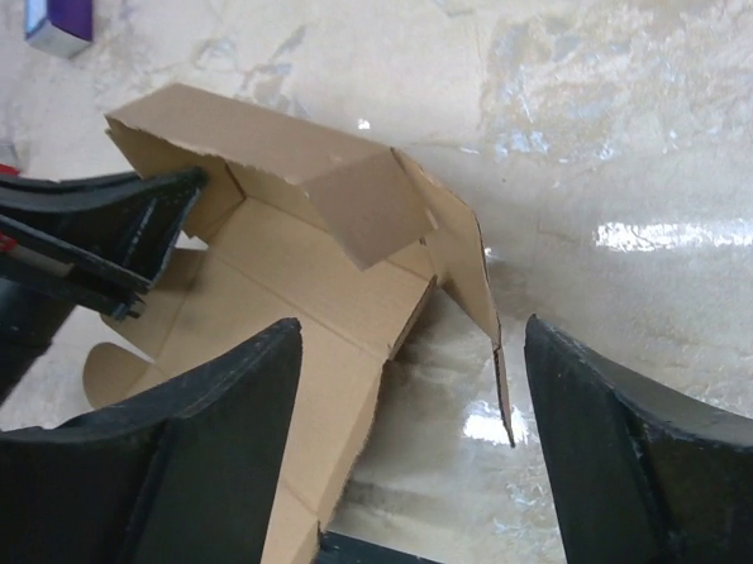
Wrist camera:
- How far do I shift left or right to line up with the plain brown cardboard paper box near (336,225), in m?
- 0.030 metres left
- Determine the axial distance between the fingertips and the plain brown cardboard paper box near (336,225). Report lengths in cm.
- approximately 5.6 centimetres
